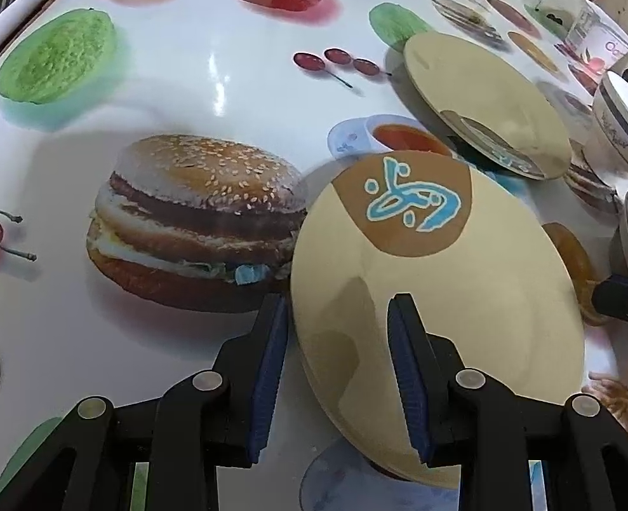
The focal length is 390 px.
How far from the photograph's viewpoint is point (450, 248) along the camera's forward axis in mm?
167

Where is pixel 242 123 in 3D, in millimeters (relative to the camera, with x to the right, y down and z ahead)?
(-36, -66, 187)

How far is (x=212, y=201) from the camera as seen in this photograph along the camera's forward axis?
0.534ft

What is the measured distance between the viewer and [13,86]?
0.499 feet

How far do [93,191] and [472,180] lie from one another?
0.582ft

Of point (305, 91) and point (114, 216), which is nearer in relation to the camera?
point (114, 216)

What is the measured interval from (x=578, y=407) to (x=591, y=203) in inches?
10.49

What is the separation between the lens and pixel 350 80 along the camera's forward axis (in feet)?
0.746

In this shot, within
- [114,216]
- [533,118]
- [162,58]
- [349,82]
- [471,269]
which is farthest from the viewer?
[533,118]

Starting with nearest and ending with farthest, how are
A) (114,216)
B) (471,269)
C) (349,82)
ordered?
(114,216) < (471,269) < (349,82)

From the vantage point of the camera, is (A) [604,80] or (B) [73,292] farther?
(A) [604,80]

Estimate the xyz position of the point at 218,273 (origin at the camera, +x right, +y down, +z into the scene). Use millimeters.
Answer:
(-38, 8, 150)

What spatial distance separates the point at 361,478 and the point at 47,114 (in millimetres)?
216

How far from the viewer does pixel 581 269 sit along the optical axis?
0.707 ft

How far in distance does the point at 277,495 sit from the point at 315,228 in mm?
99

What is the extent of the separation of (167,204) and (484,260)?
0.145 meters

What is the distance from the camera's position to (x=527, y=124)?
258 mm

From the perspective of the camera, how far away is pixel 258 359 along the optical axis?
0.092 meters

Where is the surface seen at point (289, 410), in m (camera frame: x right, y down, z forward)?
(-0.009, 0.057, 0.135)

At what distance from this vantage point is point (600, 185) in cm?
27.6

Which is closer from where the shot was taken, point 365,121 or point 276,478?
point 276,478

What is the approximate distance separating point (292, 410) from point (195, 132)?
131mm

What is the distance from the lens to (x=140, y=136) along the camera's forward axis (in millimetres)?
165
